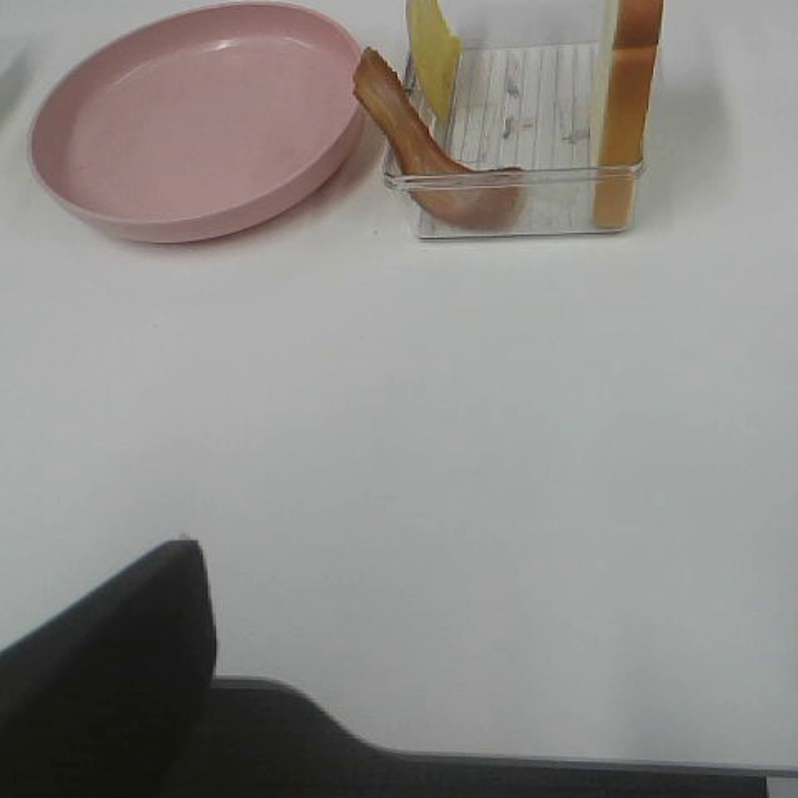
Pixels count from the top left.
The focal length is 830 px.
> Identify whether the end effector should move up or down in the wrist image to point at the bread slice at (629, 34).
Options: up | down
up
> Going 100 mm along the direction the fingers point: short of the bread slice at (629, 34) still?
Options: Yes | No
Yes
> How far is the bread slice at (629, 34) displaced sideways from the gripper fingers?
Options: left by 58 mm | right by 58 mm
right by 58 mm
